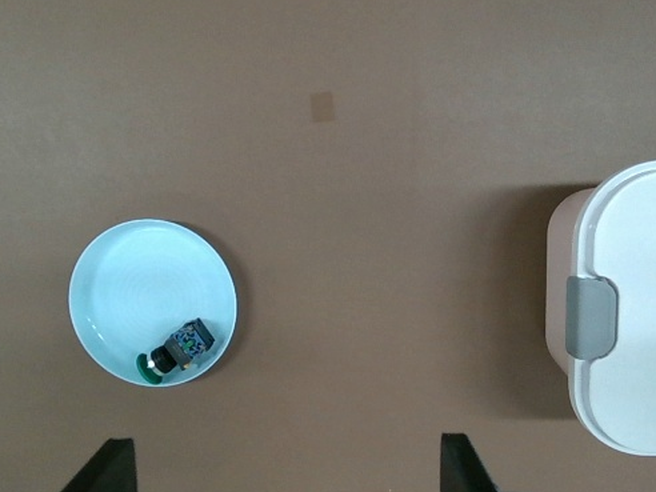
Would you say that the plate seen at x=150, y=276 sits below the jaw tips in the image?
No.
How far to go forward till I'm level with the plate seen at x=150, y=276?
The plate seen at x=150, y=276: 40.7 centimeters.
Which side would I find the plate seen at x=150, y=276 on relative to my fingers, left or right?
The plate seen at x=150, y=276? left.
